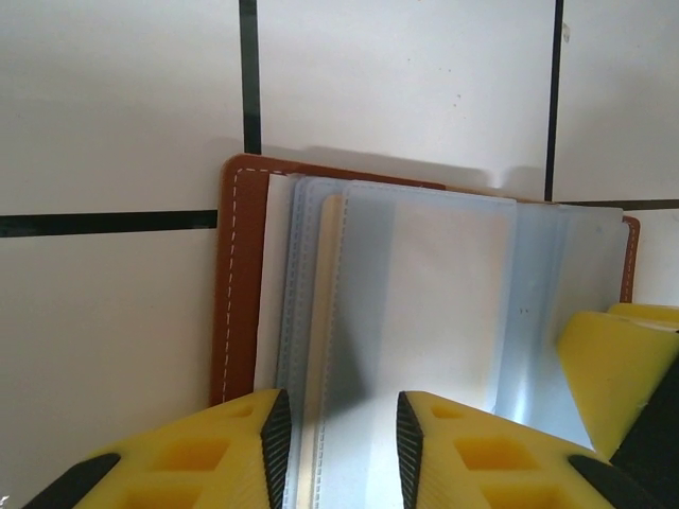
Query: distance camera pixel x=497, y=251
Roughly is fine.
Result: I'd say 11 cm.
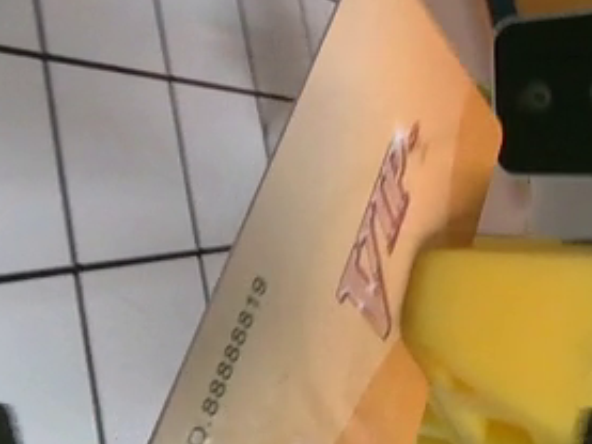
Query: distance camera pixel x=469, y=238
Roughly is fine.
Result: I'd say 15 cm.
